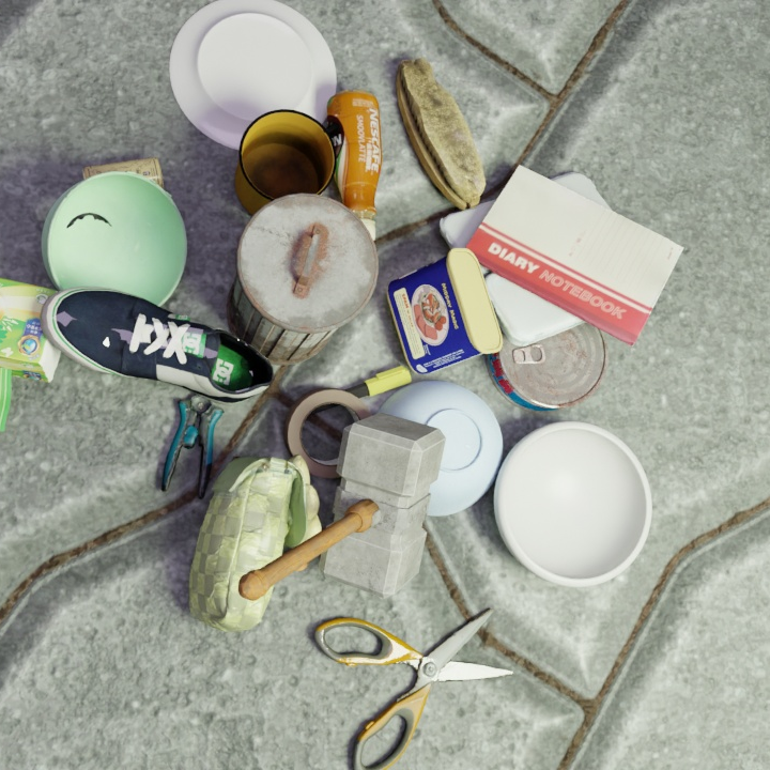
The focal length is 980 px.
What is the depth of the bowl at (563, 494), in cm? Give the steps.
Endpoints: (572, 422), (572, 586)
Actual size ~ 18.0 cm
Size in pixels = 586 - 422 = 164 px
Depth = focal length * actual size / size in pixels = 980 * 18.0 / 164 = 107.6 cm
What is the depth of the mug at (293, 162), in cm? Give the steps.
Endpoints: (246, 211), (338, 127)
Actual size ~ 13.3 cm
Size in pixels = sqrt((338 - 246)**2 + (211 - 127)**2) = 125 px
Depth = focal length * actual size / size in pixels = 980 * 13.3 / 125 = 104.3 cm
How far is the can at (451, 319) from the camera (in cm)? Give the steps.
Endpoints: (454, 248), (488, 354)
Actual size ~ 12.0 cm
Size in pixels = sqrt((488 - 454)**2 + (354 - 248)**2) = 111 px
Depth = focal length * actual size / size in pixels = 980 * 12.0 / 111 = 105.9 cm
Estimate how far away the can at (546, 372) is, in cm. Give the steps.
Endpoints: (493, 379), (606, 349)
Actual size ~ 13.2 cm
Size in pixels = sqrt((606 - 493)**2 + (379 - 349)**2) = 117 px
Depth = focal length * actual size / size in pixels = 980 * 13.2 / 117 = 110.6 cm
